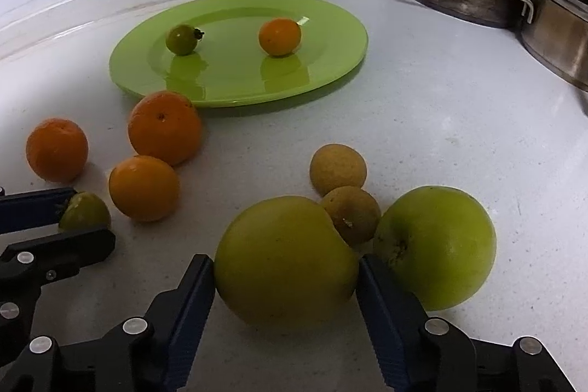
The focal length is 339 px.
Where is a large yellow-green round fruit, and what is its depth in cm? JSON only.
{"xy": [287, 260], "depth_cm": 9.7}
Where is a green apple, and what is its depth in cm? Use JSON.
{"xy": [437, 246], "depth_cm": 10.2}
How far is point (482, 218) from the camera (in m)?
0.105
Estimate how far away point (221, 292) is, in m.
0.109
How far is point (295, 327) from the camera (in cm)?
10.2
